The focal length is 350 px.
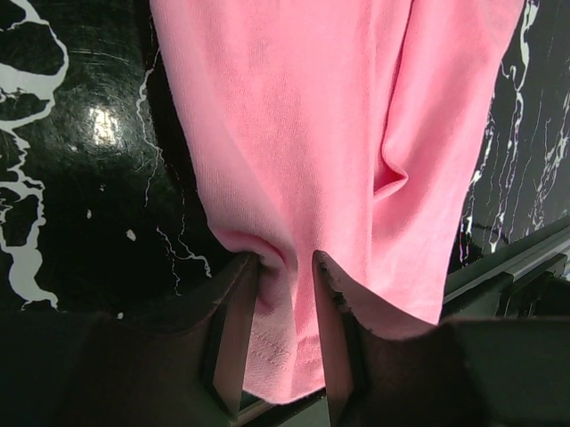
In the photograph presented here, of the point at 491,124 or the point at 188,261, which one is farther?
the point at 491,124

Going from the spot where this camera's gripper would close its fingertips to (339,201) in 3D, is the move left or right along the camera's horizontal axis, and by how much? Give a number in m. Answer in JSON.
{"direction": "right", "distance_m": 0.027}

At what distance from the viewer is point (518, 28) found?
25.4 centimetres

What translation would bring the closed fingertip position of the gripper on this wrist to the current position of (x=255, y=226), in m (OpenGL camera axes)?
(-0.010, 0.015, 0.011)

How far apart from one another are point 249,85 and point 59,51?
0.196 ft

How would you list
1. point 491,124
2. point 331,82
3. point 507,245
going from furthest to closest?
point 507,245 > point 491,124 > point 331,82

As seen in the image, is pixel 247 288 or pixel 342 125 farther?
pixel 342 125

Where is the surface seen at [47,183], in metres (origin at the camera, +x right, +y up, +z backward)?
(-0.070, 0.010, -0.101)

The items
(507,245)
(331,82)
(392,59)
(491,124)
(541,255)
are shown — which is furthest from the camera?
(541,255)

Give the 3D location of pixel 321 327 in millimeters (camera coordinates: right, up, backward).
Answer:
(14, -43, -133)

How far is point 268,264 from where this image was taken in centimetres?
14.7

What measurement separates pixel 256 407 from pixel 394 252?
0.113 meters

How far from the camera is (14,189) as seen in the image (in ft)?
0.316

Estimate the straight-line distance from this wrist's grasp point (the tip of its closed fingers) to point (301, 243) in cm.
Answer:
1.3

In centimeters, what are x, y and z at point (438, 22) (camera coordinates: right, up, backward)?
(7.9, 10.1, -17.9)

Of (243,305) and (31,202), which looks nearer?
(31,202)

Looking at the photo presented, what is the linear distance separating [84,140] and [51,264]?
0.130 feet

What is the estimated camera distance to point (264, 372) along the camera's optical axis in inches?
6.17

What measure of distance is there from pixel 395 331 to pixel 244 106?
9.6 centimetres

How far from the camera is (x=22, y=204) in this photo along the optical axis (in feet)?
0.322

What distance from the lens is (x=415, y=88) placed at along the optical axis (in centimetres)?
18.1

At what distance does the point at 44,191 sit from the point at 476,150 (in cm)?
24.0

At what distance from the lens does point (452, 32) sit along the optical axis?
0.186 metres

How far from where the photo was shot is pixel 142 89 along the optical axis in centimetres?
11.0

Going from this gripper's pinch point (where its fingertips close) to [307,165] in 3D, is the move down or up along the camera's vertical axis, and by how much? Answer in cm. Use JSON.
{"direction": "up", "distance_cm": 4.1}

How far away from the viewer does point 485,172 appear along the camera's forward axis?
277 millimetres
